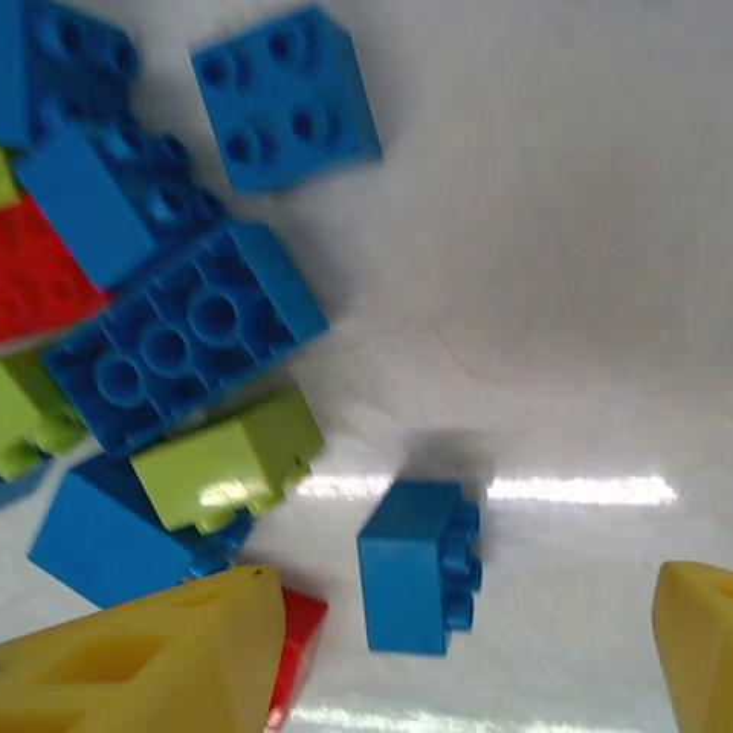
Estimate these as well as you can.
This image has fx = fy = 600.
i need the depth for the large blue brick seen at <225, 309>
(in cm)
Looks like 14.3 cm.
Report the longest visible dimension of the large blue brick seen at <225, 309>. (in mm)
It comes to about 66 mm.
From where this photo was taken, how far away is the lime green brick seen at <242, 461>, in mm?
Roughly 137 mm from the viewpoint.
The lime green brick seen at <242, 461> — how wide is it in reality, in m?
It's about 0.024 m across.
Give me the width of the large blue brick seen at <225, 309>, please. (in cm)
Roughly 3.2 cm.
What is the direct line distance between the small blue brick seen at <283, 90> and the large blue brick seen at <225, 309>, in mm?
Straight line: 51 mm.
